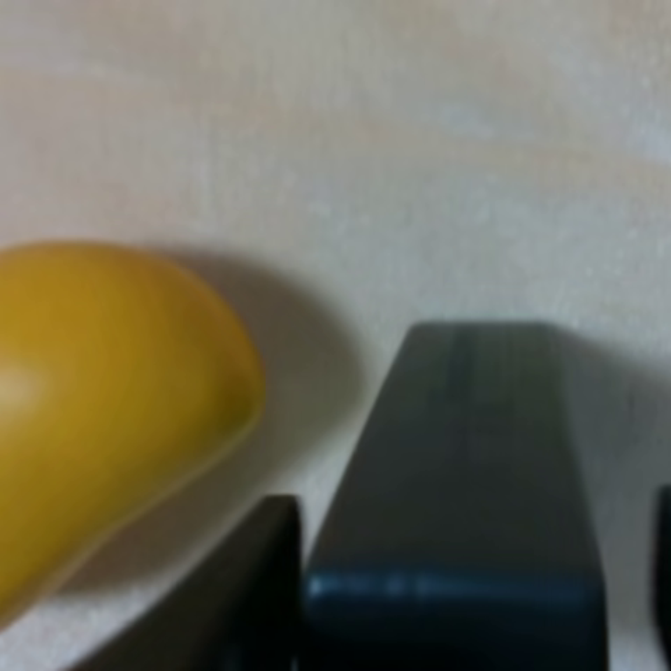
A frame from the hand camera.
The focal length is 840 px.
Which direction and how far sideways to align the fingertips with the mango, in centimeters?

6.0 left

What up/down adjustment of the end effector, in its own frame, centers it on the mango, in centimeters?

1.0 up

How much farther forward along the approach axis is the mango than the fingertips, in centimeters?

4.0

